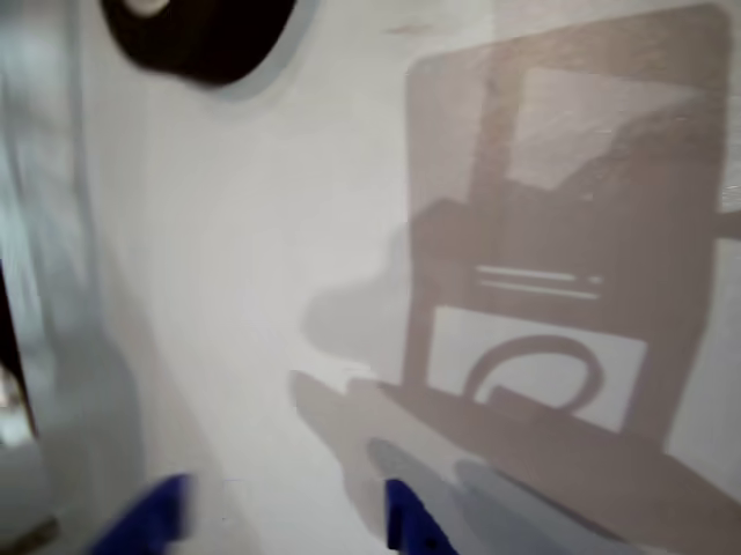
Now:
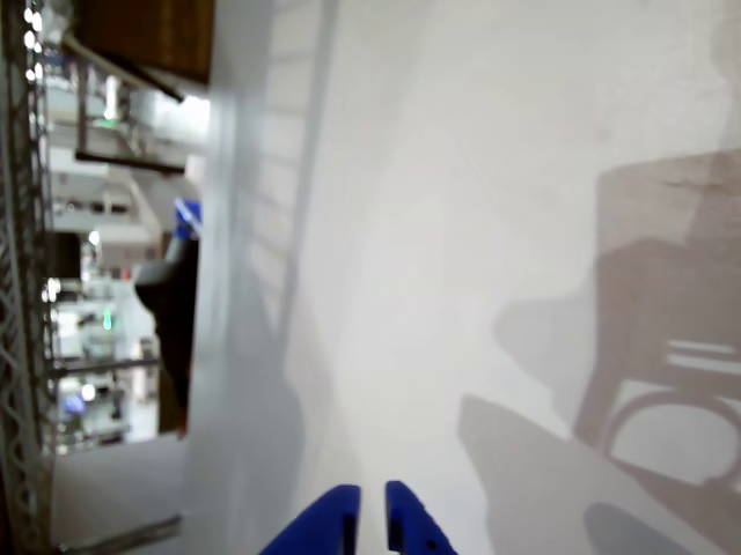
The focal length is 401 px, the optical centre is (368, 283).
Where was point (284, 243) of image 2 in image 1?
[75, 182]
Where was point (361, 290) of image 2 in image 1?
[155, 216]
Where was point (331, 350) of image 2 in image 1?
[143, 293]
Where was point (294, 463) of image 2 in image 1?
[136, 424]
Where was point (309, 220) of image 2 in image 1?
[91, 147]
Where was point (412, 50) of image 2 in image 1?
out of view
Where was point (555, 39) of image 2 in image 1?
out of view
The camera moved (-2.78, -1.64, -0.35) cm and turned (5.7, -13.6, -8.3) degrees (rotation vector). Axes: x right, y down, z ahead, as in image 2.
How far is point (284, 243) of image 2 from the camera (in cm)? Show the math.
In image 1: (75, 182)
Lens distortion: small
Corrected for the turn = (75, 182) rotated by (-5.7, 13.6, 8.3) degrees = (217, 204)
Shift in x = 217 - 284 = -67 px
Pixels from centre = 217 - 368 = -151 px
Depth = (focal length · move right - pixels from centre · move ahead) / shift = (401 · (-2.78) - (-151) · (-0.35)) / (-67) = (-1114.78 - 52.85) / (-67) = -1167.63 / (-67) = 17.4 cm
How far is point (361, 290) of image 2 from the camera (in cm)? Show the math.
In image 1: (155, 216)
Lens distortion: small
Corrected for the turn = (155, 216) rotated by (-5.7, 13.6, 8.3) degrees = (275, 240)
Shift in x = 275 - 361 = -86 px
Pixels from centre = 275 - 368 = -93 px
Depth = (focal length · move right - pixels from centre · move ahead) / shift = (401 · (-2.78) - (-93) · (-0.35)) / (-86) = (-1114.78 - 32.55) / (-86) = -1147.33 / (-86) = 13.3 cm
